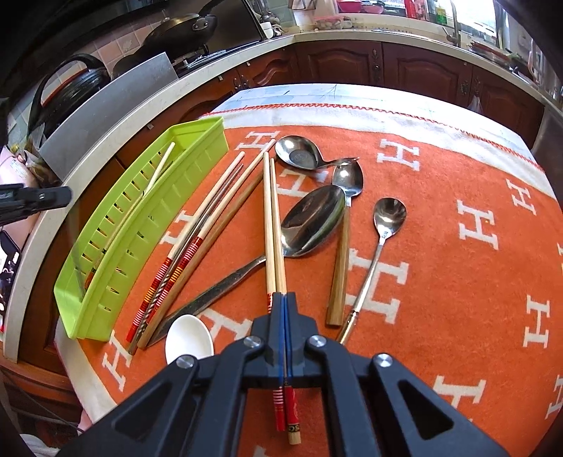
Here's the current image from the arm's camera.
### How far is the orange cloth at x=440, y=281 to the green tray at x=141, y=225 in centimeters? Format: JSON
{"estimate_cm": 25.4}

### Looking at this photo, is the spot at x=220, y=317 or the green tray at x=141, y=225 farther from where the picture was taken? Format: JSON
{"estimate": "green tray at x=141, y=225"}

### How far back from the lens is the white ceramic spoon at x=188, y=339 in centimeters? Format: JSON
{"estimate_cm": 13.5}

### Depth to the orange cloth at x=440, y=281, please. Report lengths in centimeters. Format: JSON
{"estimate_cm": 11.9}

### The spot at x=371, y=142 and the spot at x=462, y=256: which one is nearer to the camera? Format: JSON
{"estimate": "spot at x=462, y=256"}

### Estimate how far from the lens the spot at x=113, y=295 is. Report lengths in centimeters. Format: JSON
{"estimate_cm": 15.7}

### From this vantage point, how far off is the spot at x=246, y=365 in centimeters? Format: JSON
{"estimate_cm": 7.1}

